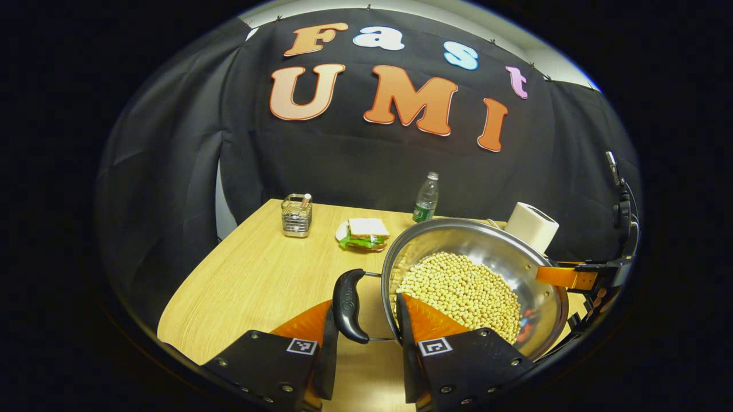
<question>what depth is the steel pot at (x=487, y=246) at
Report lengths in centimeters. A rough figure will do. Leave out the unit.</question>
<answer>26</answer>
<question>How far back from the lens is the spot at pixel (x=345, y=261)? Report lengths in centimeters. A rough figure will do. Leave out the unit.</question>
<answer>41</answer>
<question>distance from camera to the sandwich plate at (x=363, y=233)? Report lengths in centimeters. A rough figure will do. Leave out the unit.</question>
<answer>46</answer>
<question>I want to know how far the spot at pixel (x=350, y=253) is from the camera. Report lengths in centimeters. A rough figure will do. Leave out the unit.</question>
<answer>45</answer>
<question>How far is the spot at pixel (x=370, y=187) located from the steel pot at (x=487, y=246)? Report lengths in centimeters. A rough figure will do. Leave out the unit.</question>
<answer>58</answer>
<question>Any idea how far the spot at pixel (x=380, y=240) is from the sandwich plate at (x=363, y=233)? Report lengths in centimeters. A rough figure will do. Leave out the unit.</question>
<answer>5</answer>
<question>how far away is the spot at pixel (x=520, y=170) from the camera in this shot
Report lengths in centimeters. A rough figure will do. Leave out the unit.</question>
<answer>66</answer>
